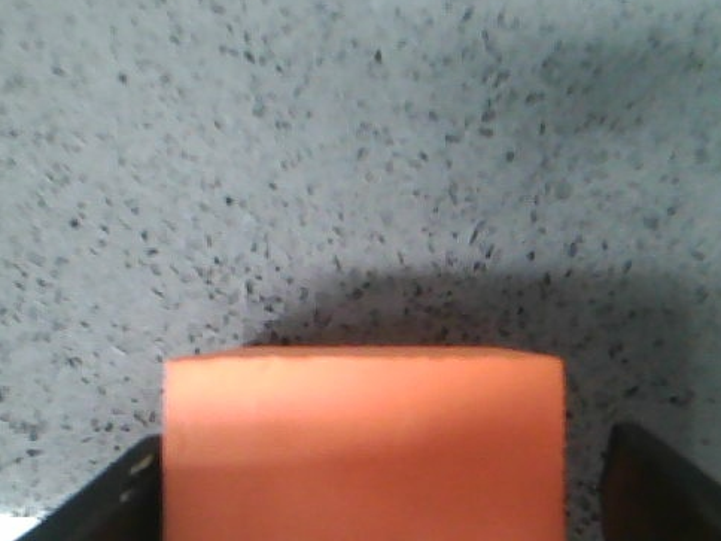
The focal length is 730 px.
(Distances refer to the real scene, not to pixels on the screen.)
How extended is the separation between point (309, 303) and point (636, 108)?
92mm

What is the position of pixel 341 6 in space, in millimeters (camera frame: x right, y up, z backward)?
(-4, 63, -179)

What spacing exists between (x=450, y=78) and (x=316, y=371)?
0.095 metres

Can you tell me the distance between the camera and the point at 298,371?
0.359ft

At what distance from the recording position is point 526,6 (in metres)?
0.179

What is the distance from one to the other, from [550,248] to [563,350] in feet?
0.080

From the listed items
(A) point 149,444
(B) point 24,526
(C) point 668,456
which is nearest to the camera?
(C) point 668,456

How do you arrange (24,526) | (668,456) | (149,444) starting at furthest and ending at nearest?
(24,526), (149,444), (668,456)

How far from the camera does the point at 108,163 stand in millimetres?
174

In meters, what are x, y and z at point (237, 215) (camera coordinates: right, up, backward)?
(-0.029, 0.013, -0.173)

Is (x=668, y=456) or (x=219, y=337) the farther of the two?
(x=219, y=337)

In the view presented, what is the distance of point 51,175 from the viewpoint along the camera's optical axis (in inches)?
6.85

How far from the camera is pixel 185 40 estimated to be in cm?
17.8

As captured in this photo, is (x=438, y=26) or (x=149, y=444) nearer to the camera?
(x=149, y=444)

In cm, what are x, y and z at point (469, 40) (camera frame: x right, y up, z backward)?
(2.6, 5.5, -17.8)

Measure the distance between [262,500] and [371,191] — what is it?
8.6 centimetres

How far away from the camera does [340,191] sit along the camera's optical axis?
0.174 meters

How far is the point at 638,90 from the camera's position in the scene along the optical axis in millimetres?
177

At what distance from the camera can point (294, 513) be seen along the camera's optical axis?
4.20 inches

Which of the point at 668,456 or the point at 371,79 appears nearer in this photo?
the point at 668,456

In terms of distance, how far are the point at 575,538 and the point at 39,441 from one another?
12.3cm

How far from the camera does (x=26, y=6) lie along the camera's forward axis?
0.179 metres

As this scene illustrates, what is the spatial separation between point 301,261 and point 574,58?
0.269 feet
